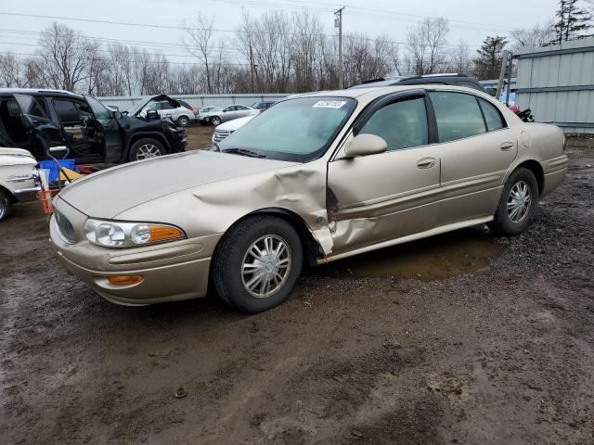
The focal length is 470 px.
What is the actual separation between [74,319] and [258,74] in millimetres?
57995

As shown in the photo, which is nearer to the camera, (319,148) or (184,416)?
(184,416)

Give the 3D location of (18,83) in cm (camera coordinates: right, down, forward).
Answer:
(-3285, -1634, 5491)

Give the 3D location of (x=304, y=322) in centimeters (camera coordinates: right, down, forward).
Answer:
(5, 69, 324)

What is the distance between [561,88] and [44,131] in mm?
13518

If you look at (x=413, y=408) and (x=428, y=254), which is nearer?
(x=413, y=408)

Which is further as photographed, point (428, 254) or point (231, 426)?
point (428, 254)

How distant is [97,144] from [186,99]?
1431 inches

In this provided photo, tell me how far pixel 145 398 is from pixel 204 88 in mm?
63540

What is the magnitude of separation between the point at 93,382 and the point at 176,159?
1.90 metres

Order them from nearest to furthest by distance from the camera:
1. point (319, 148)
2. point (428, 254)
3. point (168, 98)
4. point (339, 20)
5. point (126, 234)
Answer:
1. point (126, 234)
2. point (319, 148)
3. point (428, 254)
4. point (168, 98)
5. point (339, 20)

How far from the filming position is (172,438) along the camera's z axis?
7.14 feet

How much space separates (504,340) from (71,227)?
2.88m

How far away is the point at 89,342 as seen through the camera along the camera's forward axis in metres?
3.11

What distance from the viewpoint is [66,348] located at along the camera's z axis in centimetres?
305

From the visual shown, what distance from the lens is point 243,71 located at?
195 feet

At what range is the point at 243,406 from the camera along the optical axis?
2389 millimetres

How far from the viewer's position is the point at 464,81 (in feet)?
25.7

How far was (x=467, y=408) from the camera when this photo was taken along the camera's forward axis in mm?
2318

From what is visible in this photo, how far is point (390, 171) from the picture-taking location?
372 cm

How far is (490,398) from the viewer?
2387mm

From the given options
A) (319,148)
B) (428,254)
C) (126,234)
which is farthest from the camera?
(428,254)

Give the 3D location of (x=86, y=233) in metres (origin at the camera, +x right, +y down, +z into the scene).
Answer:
(-1.33, 0.07, 2.95)
